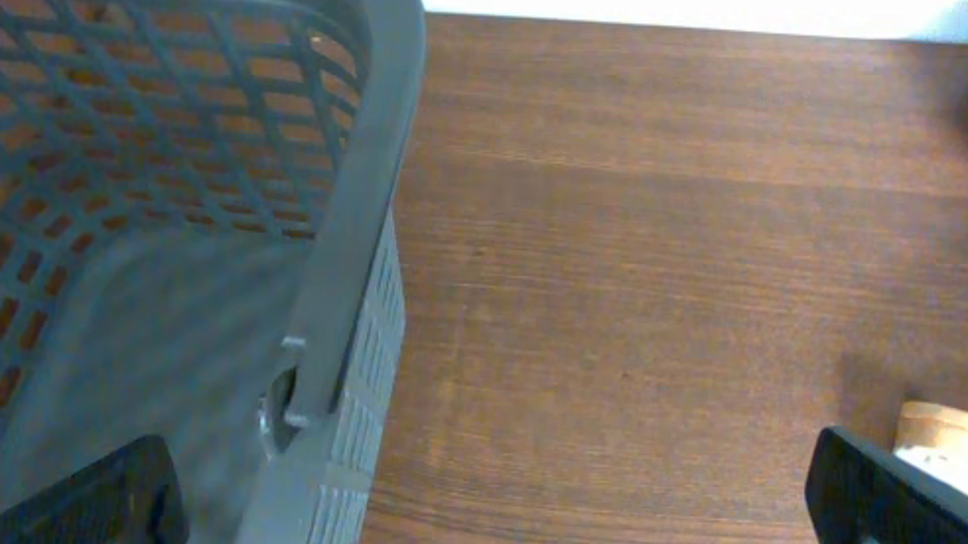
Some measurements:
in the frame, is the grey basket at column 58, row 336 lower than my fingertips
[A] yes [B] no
[B]
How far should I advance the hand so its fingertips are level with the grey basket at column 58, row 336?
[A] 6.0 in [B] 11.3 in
[B]
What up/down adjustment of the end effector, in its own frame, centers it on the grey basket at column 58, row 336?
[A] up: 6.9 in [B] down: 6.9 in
[B]
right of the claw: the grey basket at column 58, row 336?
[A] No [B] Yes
[A]
